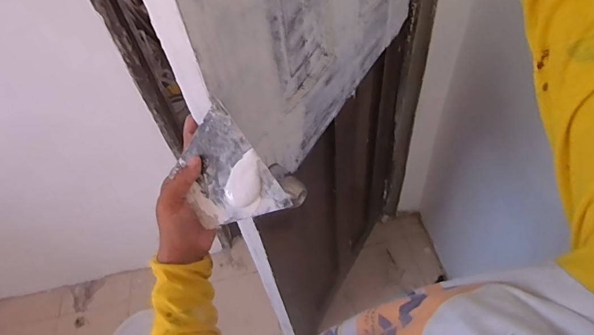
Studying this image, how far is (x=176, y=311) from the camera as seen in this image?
0.442 metres

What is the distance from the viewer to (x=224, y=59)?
44.8cm

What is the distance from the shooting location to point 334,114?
837 millimetres

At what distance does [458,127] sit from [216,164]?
1.121 meters

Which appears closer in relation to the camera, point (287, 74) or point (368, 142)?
point (287, 74)

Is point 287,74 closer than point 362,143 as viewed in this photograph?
Yes

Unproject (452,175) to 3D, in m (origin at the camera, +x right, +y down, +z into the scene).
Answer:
(0.585, 0.029, 1.494)

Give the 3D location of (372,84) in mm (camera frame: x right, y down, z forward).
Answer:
(202, -221, 1064)

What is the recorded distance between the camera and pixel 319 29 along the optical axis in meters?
0.661

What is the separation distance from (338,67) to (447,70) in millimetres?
685

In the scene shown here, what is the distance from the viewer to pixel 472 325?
0.229 metres

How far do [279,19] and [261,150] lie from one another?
190 millimetres

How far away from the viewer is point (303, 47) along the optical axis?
62.7 centimetres

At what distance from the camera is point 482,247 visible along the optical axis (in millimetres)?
1467

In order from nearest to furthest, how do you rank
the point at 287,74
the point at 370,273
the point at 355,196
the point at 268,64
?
the point at 268,64, the point at 287,74, the point at 355,196, the point at 370,273

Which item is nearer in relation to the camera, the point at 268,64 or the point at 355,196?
the point at 268,64

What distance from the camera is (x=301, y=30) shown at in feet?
1.983

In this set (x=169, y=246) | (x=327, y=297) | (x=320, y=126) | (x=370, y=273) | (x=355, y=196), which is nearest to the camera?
(x=169, y=246)

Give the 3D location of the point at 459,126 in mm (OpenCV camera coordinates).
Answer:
(557, -139, 1360)

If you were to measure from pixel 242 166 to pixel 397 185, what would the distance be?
1.410 metres

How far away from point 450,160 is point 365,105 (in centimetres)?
54.7

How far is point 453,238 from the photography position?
1594 mm

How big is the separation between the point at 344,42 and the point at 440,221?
1.143 m
